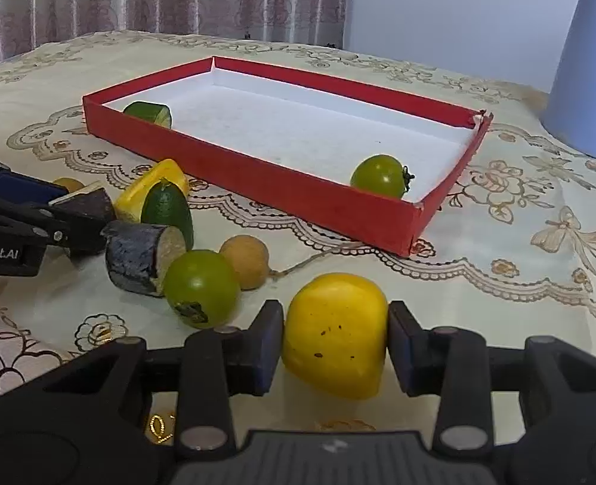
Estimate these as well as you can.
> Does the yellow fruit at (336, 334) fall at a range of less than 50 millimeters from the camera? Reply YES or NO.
NO
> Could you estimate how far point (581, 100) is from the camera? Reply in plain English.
Looks like 396 millimeters.
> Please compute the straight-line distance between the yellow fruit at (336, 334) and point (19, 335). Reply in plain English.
~144 millimeters
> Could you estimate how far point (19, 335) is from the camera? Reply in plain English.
Roughly 170 millimeters from the viewpoint.
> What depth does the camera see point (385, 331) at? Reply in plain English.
The depth is 135 millimeters.
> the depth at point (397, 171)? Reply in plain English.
Around 270 millimeters.
